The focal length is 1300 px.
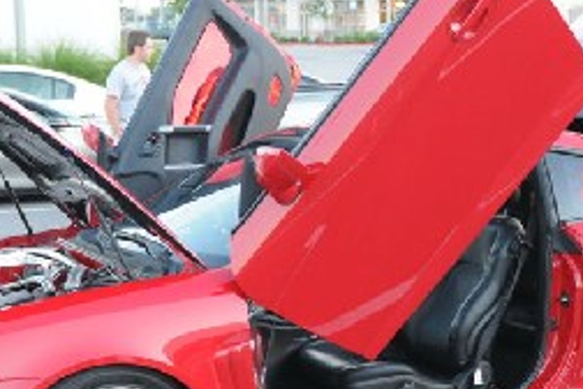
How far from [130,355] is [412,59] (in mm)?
1331

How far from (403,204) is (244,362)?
29.9 inches

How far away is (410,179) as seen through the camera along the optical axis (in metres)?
4.39

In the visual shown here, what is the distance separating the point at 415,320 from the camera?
201 inches

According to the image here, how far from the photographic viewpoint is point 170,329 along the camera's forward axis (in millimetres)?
4310

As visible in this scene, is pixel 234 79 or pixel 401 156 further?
pixel 234 79

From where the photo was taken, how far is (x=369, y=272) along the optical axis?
4.44 meters

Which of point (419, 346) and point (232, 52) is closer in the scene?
point (419, 346)

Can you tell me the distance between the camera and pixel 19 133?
4.57m

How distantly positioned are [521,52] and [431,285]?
0.87 meters

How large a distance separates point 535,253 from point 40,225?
25.9 feet

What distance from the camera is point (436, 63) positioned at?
429 centimetres

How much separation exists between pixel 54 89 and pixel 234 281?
36.6ft

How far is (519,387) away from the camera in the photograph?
4994 mm

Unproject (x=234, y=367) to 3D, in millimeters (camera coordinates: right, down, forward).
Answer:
(-191, 582, 4394)

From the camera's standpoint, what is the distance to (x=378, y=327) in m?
4.52

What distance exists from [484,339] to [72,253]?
1.66 m

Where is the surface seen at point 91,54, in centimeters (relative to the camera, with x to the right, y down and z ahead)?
(-368, -257, 2429)

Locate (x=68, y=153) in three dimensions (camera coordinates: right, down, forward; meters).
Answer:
(-0.75, -0.14, 4.46)

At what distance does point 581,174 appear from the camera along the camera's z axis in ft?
17.1

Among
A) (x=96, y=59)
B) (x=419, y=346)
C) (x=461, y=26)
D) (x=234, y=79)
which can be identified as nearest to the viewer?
(x=461, y=26)

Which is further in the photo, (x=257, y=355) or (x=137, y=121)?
(x=137, y=121)

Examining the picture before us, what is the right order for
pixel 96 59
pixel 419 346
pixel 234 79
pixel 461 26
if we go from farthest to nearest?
pixel 96 59, pixel 234 79, pixel 419 346, pixel 461 26
